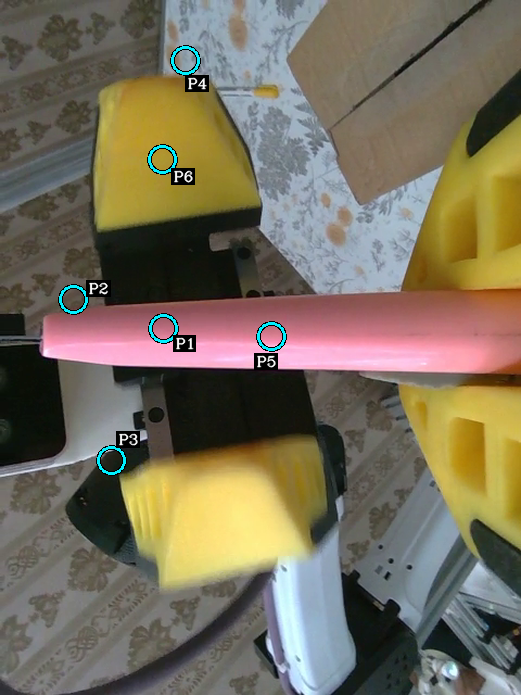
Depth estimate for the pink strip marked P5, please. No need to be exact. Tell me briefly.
That's 6cm.
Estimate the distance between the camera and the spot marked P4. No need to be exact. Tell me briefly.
68cm from the camera.
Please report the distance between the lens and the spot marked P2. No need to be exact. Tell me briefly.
Around 74cm.
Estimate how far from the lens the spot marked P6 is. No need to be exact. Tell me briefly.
Depth: 12cm.
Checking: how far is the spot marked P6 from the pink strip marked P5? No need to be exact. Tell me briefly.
Just about 8cm.
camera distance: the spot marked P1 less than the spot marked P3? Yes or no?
Yes.
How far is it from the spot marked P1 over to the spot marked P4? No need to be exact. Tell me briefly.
About 78cm, straight-line.
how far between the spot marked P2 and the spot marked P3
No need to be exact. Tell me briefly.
Just about 59cm.
